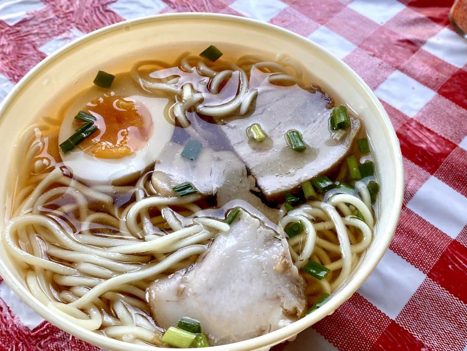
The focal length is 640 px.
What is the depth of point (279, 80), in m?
0.315
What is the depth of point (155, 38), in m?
0.310
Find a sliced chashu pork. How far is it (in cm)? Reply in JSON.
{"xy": [234, 285], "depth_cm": 25.1}
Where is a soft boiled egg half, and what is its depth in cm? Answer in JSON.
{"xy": [117, 138], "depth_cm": 29.1}
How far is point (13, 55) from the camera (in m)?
0.354
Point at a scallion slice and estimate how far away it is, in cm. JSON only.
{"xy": [77, 139], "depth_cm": 28.8}
